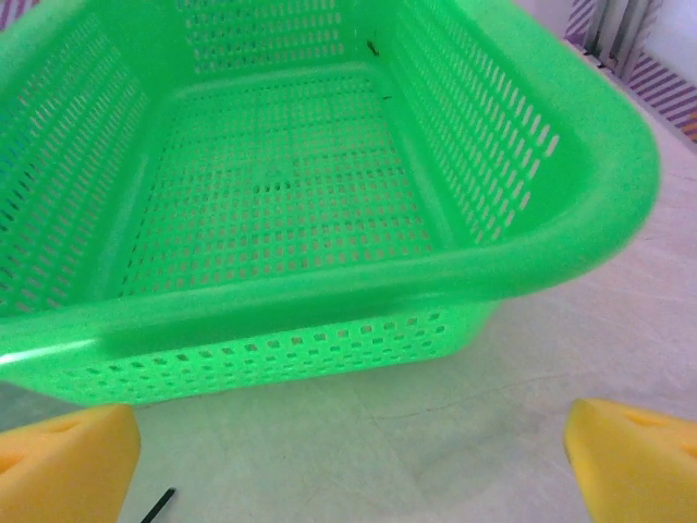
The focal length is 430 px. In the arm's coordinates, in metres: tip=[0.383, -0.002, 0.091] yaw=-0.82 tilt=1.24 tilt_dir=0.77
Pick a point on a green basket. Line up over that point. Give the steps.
Green basket: at (259, 191)
Where the gripper would land: (366, 521)
Offset right in the image ~ -0.061 m
Offset up in the image ~ 0.185 m
Image right, in the arm's axes = (cos(yaw), sin(yaw)) = (cos(-0.82), sin(-0.82)) = (0.682, -0.731)
Image up, in the arm's axes = (-sin(yaw), cos(yaw)) = (0.731, 0.682)
Move = offset right * image right + offset up * image up = -0.061 * (0.682, -0.731) + 0.185 * (0.731, 0.682) = (0.094, 0.171) m
Target = tip + move = (0.383, -0.002) + (0.094, 0.171) = (0.477, 0.169) m
Distance to move = sqrt(0.094**2 + 0.171**2) = 0.195 m
Lined up already (within 0.02 m)? 0.195 >= 0.02, so no
